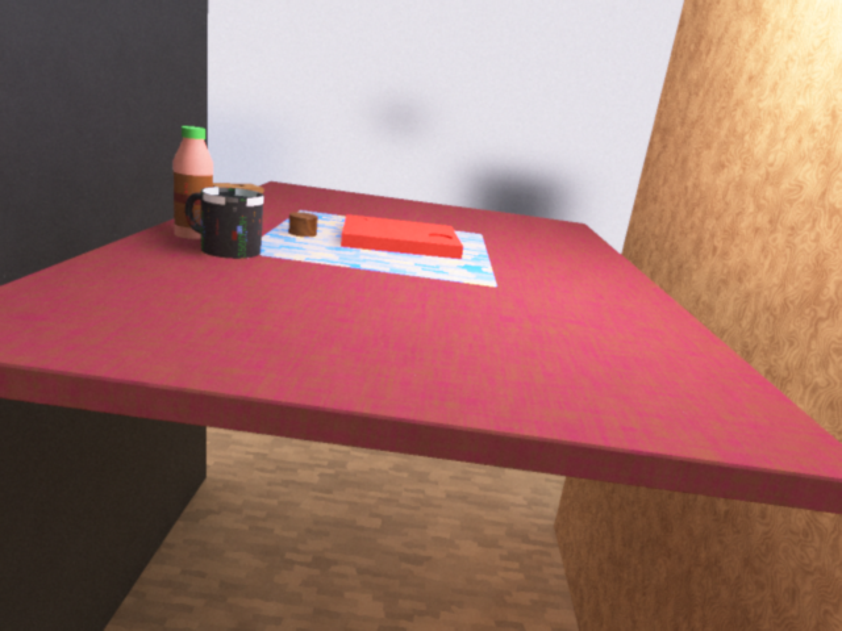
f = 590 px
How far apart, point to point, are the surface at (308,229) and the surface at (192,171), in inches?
7
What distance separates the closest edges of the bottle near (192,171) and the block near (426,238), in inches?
7
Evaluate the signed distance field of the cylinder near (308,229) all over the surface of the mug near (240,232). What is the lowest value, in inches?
4
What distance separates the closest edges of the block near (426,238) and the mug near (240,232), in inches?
5
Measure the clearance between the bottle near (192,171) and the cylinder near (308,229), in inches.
5
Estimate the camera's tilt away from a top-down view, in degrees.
70
